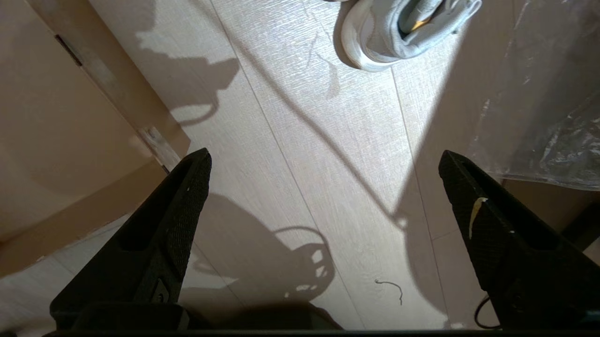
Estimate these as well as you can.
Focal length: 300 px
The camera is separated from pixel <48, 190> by 42.2 centimetres.
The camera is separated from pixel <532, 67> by 48.4 centimetres.
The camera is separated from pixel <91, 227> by 33.0 centimetres.
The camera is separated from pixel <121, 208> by 34.1 centimetres.
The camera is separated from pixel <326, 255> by 57.3 centimetres.
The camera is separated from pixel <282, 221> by 52.8 centimetres.
